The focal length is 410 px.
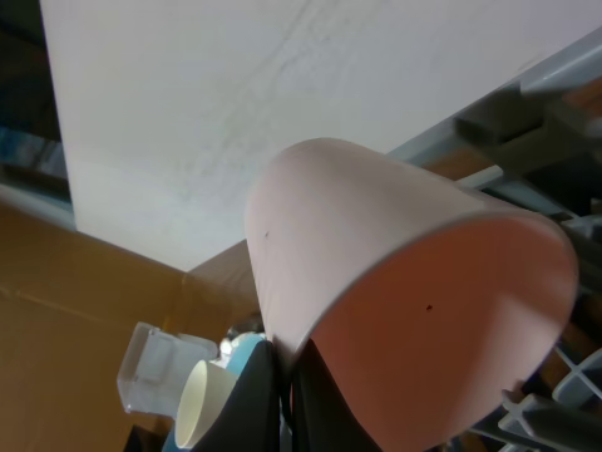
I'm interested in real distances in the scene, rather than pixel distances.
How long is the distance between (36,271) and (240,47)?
108.0 centimetres

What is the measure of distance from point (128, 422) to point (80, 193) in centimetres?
69.2

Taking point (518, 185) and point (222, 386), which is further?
point (222, 386)

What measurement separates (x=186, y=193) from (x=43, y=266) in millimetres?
732

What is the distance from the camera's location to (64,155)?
66.9 centimetres

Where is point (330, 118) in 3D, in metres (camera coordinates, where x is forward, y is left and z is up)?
(0.393, -0.028, 0.103)

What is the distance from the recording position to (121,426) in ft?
3.668

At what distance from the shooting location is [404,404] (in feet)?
0.461

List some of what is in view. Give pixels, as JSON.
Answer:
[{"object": "pink cup", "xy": [406, 289]}]

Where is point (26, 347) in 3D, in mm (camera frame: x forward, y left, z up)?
(1060, 747, -330)

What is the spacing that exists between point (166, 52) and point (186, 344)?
0.619 metres

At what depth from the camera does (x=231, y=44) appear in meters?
0.340

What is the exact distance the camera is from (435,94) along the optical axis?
1.090ft

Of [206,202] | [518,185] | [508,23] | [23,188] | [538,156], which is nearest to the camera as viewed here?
[538,156]

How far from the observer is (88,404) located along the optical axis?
1095 mm

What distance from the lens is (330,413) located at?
6.3 centimetres

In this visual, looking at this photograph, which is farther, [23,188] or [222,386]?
[23,188]

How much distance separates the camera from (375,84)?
0.340 metres
